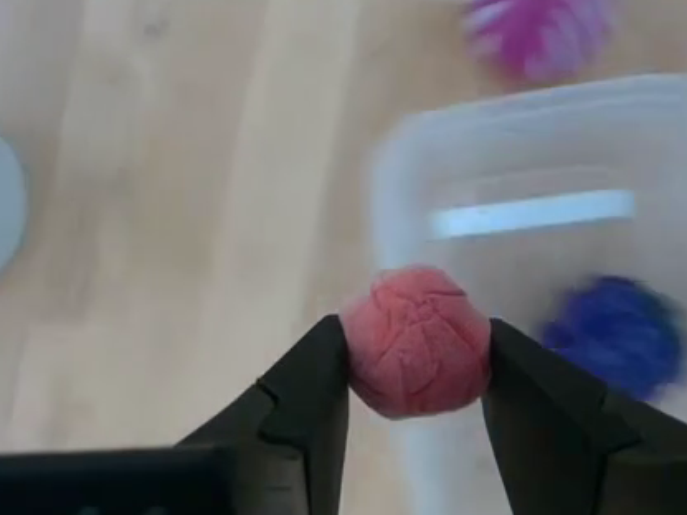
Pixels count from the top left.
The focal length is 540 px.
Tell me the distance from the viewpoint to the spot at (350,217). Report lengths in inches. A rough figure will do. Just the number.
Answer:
10
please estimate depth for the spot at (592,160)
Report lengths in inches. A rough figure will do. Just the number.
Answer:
9
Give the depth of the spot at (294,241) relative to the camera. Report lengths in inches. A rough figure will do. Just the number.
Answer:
10
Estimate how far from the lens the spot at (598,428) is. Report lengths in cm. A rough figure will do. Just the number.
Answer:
6
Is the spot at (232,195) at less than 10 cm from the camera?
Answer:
No
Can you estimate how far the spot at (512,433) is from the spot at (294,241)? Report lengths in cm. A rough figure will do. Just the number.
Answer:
18
